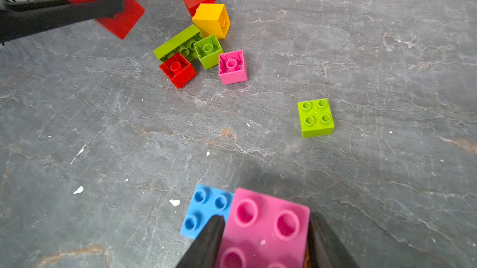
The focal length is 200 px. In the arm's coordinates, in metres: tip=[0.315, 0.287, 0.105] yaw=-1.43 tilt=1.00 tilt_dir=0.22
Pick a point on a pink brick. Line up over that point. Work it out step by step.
Pink brick: pixel (260, 258)
Going straight down, the gripper lands at: (266, 222)
Gap right in the image: about 0.001 m
Gap up in the image: about -0.011 m
Image right, in the arm's axes = (cos(yaw), sin(yaw)) = (cos(-1.43), sin(-1.43)) = (0.140, -0.990)
Image up, in the arm's axes = (-sin(yaw), cos(yaw)) = (0.990, 0.140)
Move = gap right * image right + gap up * image up = 0.001 * (0.140, -0.990) + (-0.011) * (0.990, 0.140) = (-0.011, -0.003) m
New position = tip + move = (0.315, 0.287) + (-0.011, -0.003) = (0.304, 0.284) m
Distance to move = sqrt((-0.011)^2 + (-0.003)^2) = 0.011 m
Lined up already (within 0.02 m)? 0.011 < 0.02, so yes
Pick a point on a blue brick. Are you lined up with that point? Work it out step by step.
Blue brick: pixel (211, 201)
Going straight down, the gripper lands at: (266, 222)
Gap right in the image: about -0.034 m
Gap up in the image: about 0.011 m
Image right, in the arm's axes = (cos(yaw), sin(yaw)) = (cos(-1.43), sin(-1.43)) = (0.140, -0.990)
Image up, in the arm's axes = (-sin(yaw), cos(yaw)) = (0.990, 0.140)
Move = gap right * image right + gap up * image up = -0.034 * (0.140, -0.990) + 0.011 * (0.990, 0.140) = (0.006, 0.035) m
New position = tip + move = (0.315, 0.287) + (0.006, 0.035) = (0.321, 0.322) m
Distance to move = sqrt(0.006^2 + 0.035^2) = 0.036 m
Lined up (within 0.02 m)? 0.036 >= 0.02, so no
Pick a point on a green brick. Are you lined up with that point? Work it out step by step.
Green brick: pixel (315, 113)
Going straight down, the gripper lands at: (266, 222)
Gap right in the image: about 0.041 m
Gap up in the image: about 0.095 m
Image right, in the arm's axes = (cos(yaw), sin(yaw)) = (cos(-1.43), sin(-1.43)) = (0.140, -0.990)
Image up, in the arm's axes = (-sin(yaw), cos(yaw)) = (0.990, 0.140)
Move = gap right * image right + gap up * image up = 0.041 * (0.140, -0.990) + 0.095 * (0.990, 0.140) = (0.100, -0.027) m
New position = tip + move = (0.315, 0.287) + (0.100, -0.027) = (0.415, 0.260) m
Distance to move = sqrt(0.100^2 + (-0.027)^2) = 0.104 m
Lined up (within 0.02 m)? 0.104 >= 0.02, so no
